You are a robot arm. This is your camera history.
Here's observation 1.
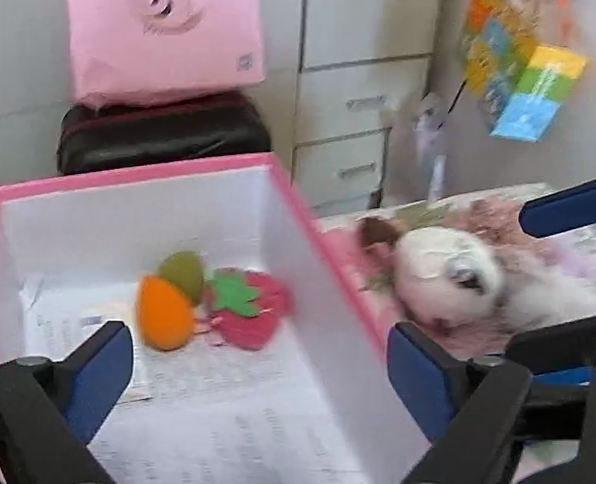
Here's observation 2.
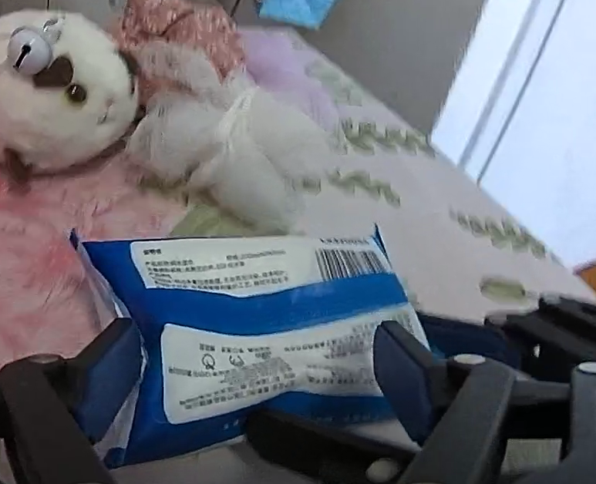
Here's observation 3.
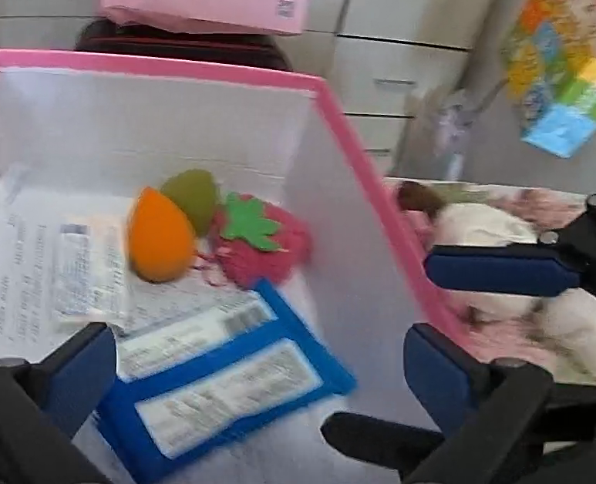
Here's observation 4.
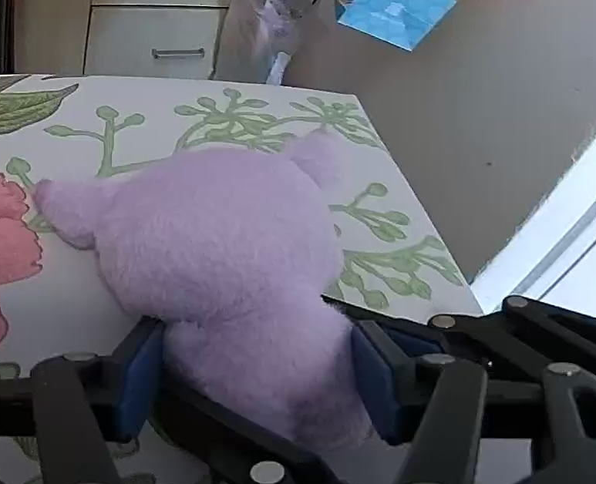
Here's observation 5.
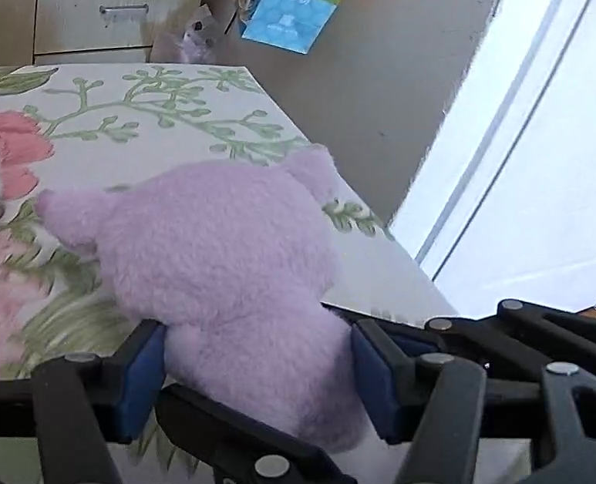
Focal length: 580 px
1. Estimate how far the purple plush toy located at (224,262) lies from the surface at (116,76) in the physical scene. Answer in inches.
10.3 inches
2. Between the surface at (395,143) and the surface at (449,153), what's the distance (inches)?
2.9 inches
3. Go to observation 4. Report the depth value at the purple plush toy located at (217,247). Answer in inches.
6.2 inches
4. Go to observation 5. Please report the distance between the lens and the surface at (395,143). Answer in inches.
28.7 inches
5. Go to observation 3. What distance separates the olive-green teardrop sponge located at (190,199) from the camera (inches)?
13.6 inches
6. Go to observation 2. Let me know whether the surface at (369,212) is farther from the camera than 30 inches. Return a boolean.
false
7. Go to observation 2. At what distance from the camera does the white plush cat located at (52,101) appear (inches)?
8.4 inches
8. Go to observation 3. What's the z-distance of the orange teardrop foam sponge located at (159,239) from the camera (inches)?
12.6 inches
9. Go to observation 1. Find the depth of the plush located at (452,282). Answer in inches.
16.3 inches
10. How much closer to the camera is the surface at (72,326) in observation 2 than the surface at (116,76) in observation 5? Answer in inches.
6.5 inches
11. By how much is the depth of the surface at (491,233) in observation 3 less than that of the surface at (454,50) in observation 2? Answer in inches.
12.8 inches
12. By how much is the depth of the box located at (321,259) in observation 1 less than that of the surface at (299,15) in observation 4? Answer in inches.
22.4 inches
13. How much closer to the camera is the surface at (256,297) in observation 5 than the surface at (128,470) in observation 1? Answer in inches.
7.0 inches
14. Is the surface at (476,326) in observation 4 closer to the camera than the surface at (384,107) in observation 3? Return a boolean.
true
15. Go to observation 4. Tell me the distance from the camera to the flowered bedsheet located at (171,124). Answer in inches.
9.4 inches
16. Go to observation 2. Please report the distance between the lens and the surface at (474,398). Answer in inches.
3.6 inches
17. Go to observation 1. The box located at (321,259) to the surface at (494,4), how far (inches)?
31.5 inches
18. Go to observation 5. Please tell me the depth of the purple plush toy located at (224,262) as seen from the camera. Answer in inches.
5.9 inches
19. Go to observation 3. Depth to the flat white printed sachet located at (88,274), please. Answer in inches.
11.7 inches
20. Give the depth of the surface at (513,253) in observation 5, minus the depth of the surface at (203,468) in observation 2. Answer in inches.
31.6 inches
